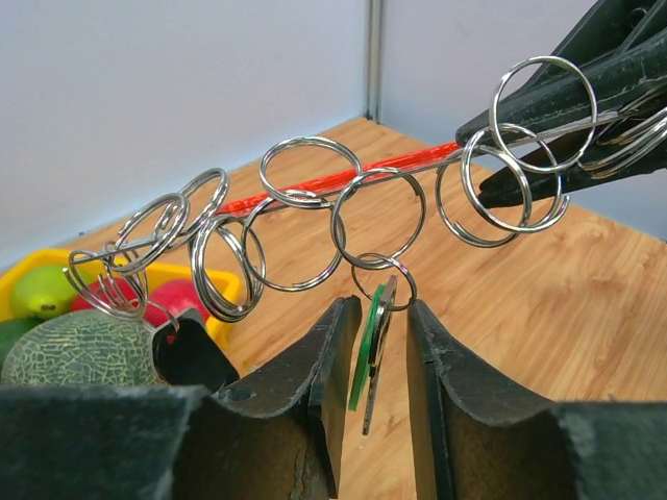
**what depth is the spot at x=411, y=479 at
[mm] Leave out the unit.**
387

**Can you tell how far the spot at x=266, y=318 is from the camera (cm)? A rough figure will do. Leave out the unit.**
54

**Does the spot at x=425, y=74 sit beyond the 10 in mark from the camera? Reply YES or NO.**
YES

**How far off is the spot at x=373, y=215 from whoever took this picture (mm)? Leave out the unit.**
697

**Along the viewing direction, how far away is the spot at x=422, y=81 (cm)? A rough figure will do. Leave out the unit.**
90

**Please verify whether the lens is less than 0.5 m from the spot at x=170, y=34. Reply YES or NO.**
NO

